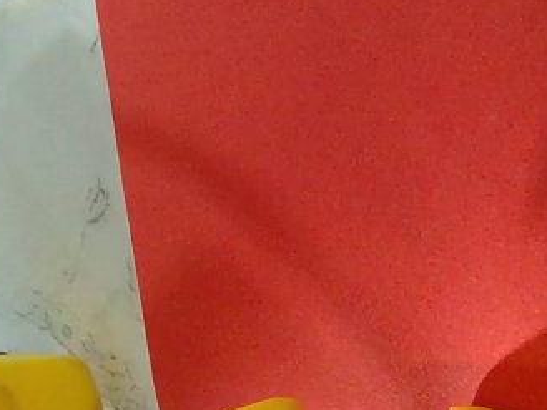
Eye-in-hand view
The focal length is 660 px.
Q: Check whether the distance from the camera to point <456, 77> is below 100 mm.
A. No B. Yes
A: B.
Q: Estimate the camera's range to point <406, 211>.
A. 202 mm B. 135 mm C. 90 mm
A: C.
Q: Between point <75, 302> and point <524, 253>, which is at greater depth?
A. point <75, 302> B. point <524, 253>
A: A.
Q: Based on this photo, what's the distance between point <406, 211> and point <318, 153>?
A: 18 mm.
